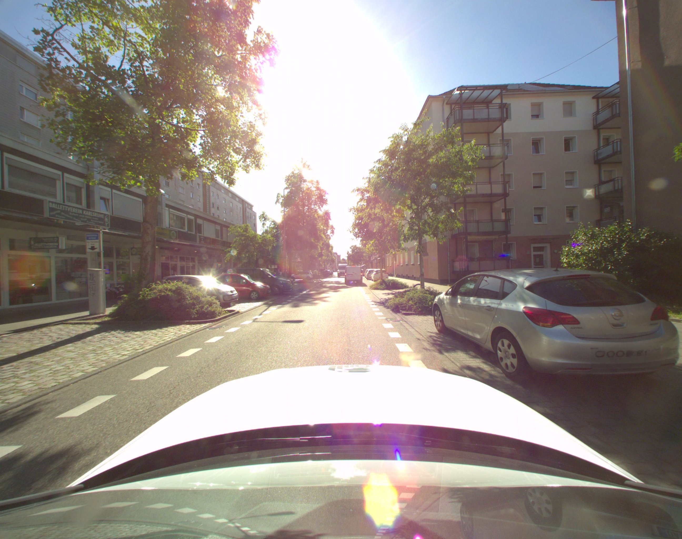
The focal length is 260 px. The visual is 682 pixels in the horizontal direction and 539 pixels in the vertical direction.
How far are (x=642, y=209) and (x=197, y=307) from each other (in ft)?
54.2

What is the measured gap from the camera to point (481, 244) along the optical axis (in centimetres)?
2063

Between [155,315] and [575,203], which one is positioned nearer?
[155,315]

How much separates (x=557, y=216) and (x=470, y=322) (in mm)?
22576

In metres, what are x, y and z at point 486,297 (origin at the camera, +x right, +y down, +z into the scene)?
(2.28, 0.48, 4.14)

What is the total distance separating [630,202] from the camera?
9753 mm

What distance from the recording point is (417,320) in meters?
7.51

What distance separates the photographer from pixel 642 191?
9.32m

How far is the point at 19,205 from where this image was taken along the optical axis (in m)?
10.8

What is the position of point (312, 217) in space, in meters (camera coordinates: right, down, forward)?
(-5.65, -8.45, 43.51)

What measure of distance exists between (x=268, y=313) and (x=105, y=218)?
10.2 meters

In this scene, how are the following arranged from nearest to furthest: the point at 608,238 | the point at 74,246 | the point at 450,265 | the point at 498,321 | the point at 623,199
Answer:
the point at 498,321
the point at 608,238
the point at 623,199
the point at 74,246
the point at 450,265

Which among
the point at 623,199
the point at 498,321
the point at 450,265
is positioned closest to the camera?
the point at 498,321

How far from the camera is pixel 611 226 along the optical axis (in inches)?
329

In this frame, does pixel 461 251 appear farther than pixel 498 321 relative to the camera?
Yes

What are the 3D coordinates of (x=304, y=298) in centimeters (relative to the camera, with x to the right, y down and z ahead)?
(-240, 174, 1488)

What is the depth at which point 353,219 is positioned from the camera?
17745 millimetres

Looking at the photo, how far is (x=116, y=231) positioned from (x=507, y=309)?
20078mm

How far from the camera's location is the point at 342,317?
832 centimetres

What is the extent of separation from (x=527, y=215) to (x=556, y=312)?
21.9 m

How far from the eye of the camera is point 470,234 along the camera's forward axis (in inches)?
743

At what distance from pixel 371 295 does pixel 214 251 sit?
55.2ft

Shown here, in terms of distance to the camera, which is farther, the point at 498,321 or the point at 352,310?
the point at 352,310
